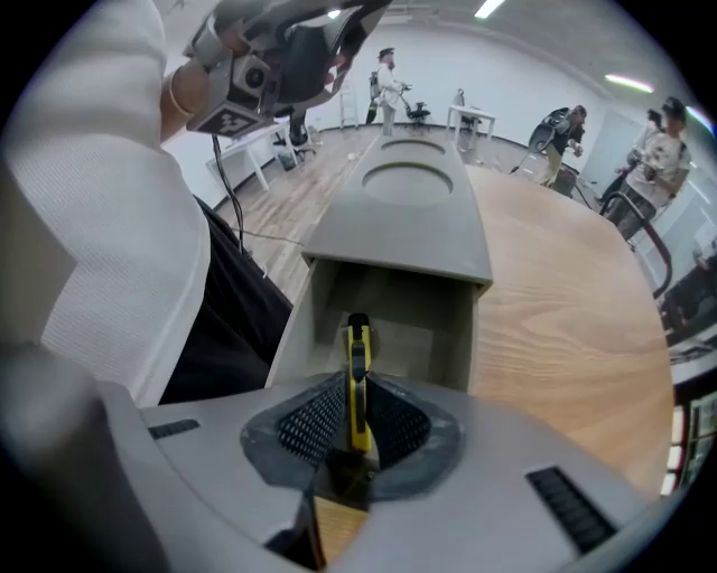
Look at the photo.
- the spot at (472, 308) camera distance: 3 inches
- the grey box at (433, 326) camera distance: 5 inches
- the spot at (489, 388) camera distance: 4 inches
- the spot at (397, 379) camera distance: 4 inches
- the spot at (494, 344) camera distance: 5 inches
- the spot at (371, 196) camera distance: 5 inches
